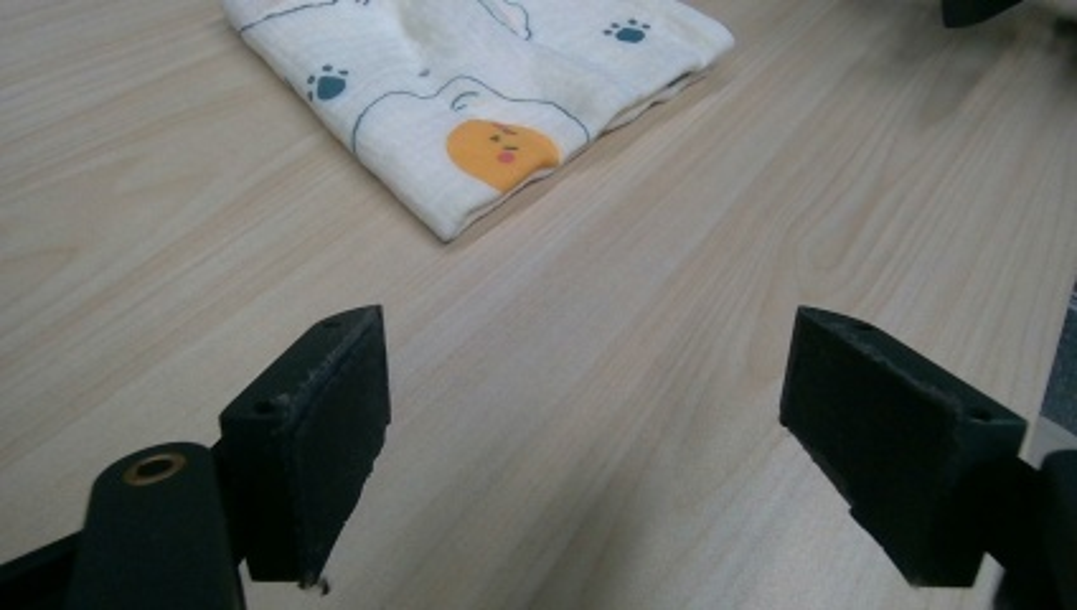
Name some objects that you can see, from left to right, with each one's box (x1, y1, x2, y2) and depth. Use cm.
1. black object: [0, 308, 391, 610], 6.4 cm
2. white patterned cloth: [224, 0, 732, 241], 18.9 cm
3. black object: [780, 308, 1077, 610], 8.1 cm

